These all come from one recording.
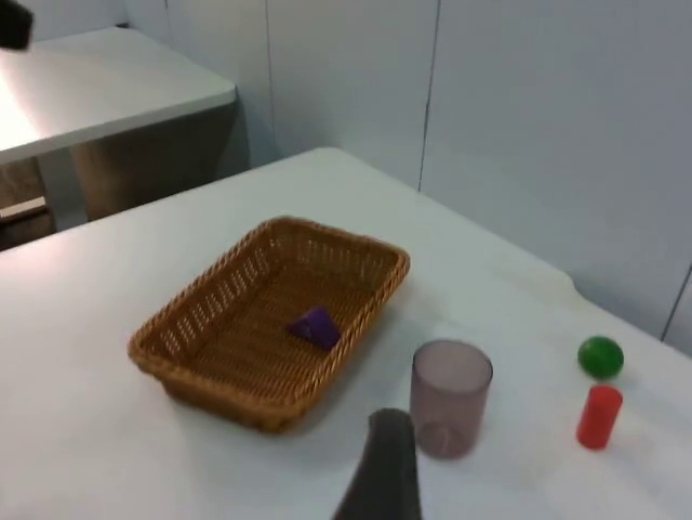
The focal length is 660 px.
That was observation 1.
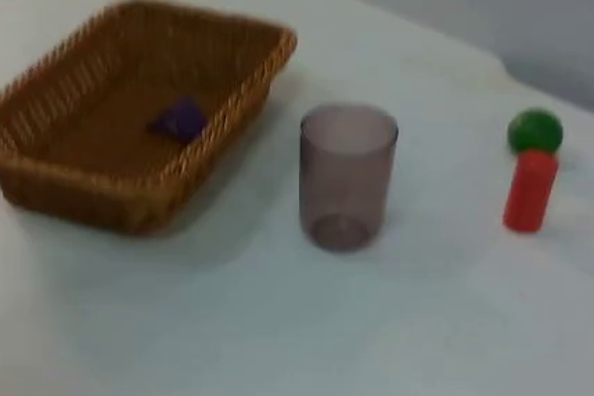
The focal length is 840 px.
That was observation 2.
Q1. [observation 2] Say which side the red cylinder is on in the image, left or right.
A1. right

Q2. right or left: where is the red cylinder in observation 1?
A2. right

